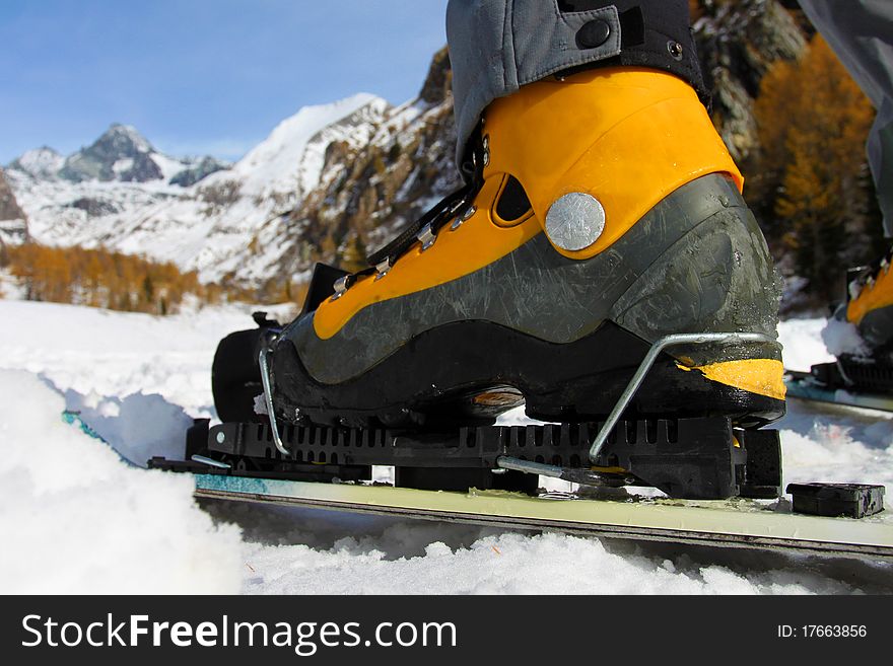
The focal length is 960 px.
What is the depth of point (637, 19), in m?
0.506
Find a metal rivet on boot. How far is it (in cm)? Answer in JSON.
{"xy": [574, 221], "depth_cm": 50.4}
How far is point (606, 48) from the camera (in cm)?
50.4
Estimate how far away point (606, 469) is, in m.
0.508
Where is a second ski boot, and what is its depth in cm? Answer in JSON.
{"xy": [548, 279], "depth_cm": 51.0}
